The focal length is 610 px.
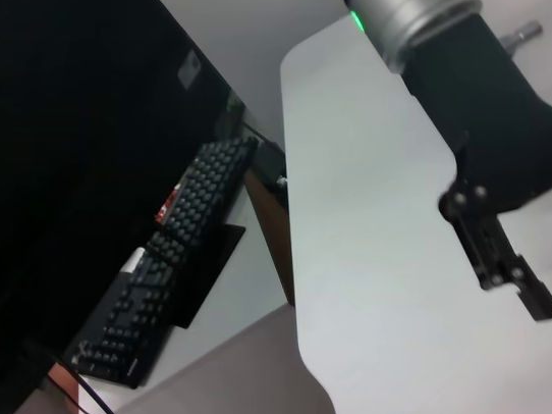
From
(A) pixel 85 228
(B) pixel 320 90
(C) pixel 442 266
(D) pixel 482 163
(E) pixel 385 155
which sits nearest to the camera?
(D) pixel 482 163

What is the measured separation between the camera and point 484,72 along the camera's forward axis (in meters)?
0.296

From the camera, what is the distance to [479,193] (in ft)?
0.964

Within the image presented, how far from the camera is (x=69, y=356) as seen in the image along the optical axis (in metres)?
0.809

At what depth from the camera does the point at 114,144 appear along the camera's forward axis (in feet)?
2.577

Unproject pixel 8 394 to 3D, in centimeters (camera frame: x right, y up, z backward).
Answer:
(-30.9, -21.6, -72.1)

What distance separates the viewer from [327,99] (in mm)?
605

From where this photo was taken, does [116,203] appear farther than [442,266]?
Yes

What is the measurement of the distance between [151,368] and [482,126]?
642 millimetres

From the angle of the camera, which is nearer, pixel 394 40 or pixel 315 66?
pixel 394 40

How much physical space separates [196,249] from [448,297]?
537 millimetres

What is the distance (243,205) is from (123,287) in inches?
8.44

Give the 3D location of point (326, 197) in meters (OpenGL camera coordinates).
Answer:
(0.043, 0.008, -0.522)

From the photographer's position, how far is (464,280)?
396 mm

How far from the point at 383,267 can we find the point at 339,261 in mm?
40

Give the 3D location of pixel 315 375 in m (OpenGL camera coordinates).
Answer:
(0.027, -0.116, -0.426)

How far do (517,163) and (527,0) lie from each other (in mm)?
296

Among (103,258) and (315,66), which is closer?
(315,66)

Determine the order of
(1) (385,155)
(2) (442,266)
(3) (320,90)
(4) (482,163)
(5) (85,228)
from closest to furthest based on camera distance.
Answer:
(4) (482,163)
(2) (442,266)
(1) (385,155)
(3) (320,90)
(5) (85,228)

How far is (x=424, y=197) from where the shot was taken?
0.458 metres

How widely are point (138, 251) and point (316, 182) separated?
0.483 metres

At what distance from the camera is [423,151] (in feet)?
1.598

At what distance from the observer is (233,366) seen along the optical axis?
80.5cm
